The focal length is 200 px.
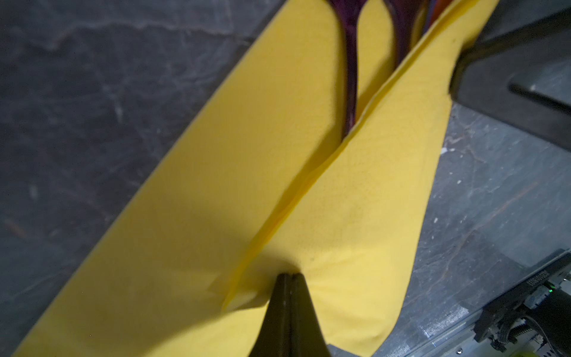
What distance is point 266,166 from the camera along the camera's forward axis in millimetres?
69

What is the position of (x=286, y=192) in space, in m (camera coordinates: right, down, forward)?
(-0.001, 0.007, 0.075)

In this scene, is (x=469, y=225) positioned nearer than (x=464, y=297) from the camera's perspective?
Yes

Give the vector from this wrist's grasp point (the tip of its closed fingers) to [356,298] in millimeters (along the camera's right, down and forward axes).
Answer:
(39, 16, 19)

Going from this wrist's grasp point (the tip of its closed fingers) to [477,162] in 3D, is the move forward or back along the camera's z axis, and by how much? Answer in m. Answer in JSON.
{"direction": "forward", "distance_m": 0.024}

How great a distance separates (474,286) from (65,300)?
0.300 m

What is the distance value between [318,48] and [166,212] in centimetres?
6.7

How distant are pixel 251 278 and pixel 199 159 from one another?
0.167ft

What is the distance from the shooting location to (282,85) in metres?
0.061

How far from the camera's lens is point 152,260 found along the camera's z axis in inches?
2.67

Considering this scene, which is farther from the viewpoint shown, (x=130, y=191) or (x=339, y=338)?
(x=339, y=338)

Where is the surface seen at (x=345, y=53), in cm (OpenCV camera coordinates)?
(1.8, -3.5, 6.3)

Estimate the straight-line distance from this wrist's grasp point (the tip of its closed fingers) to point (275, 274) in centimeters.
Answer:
1.3

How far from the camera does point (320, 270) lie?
94 millimetres

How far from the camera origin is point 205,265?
7.5 centimetres

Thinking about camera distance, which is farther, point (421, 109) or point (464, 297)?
point (464, 297)

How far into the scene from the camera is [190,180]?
2.46 inches

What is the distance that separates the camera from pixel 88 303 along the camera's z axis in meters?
0.065

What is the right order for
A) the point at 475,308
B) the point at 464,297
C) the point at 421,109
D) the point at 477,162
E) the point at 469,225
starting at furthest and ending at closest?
the point at 475,308, the point at 464,297, the point at 469,225, the point at 477,162, the point at 421,109

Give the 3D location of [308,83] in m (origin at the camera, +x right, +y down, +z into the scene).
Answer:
(0.006, -0.026, 0.063)

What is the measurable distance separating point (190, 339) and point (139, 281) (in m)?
0.038

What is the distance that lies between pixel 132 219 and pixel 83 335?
4.5cm

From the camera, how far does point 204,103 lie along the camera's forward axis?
0.186 feet

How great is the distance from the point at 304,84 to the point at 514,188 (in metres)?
0.188

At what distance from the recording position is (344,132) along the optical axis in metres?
0.072

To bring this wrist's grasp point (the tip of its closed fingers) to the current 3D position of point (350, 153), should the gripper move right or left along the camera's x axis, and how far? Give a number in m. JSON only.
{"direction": "right", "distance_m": 0.024}

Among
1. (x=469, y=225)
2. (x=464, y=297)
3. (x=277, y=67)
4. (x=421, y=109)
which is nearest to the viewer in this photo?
(x=277, y=67)
